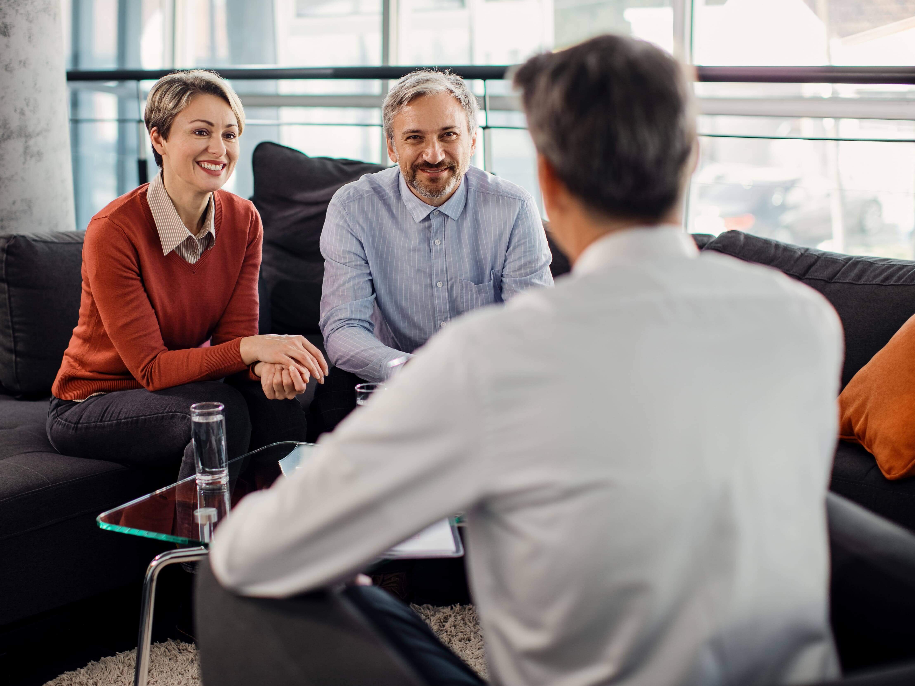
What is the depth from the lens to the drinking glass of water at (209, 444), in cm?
152.3
